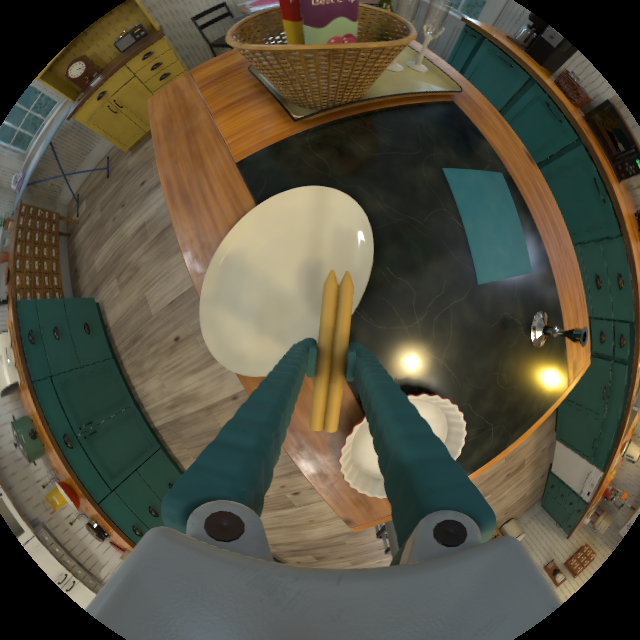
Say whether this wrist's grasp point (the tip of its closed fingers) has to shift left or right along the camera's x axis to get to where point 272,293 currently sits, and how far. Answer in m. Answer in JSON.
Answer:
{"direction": "left", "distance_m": 0.095}

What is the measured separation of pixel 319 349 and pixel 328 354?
0.013m

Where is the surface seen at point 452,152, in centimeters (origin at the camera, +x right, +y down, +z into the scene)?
(29.1, -36.7, 33.6)

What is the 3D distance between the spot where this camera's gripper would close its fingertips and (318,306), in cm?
10.2

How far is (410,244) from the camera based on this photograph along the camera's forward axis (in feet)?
1.182

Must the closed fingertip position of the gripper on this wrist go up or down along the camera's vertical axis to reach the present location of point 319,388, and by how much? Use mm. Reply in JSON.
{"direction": "down", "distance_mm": 37}

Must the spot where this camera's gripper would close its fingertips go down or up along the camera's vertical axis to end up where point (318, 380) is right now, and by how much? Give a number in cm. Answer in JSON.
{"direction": "down", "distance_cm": 2.7}

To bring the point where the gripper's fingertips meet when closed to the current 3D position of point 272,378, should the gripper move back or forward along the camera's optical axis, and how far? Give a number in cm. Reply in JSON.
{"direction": "back", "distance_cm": 14.5}

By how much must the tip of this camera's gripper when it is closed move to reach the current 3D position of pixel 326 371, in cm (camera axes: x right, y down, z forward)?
(-0.7, 1.4, -1.4)

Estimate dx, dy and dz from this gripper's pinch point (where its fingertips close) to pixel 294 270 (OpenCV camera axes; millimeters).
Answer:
(-57, -134, 67)

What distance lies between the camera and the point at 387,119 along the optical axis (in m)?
0.336

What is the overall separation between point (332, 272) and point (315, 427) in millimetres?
210

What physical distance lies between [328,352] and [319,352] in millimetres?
11

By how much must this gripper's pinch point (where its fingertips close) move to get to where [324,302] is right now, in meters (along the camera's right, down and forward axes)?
(-0.009, -0.074, -0.017)

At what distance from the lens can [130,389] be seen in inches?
52.95

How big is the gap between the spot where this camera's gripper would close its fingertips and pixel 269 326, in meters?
0.133

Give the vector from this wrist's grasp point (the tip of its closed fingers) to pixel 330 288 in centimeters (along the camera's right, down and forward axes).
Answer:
(-0.2, -9.1, -2.1)

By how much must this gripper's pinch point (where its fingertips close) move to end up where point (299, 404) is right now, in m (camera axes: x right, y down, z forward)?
(-0.052, 0.102, 0.092)

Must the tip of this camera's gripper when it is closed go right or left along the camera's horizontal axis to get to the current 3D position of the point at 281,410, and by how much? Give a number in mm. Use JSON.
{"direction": "left", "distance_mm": 36}

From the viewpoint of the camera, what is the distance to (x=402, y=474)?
7.1 cm
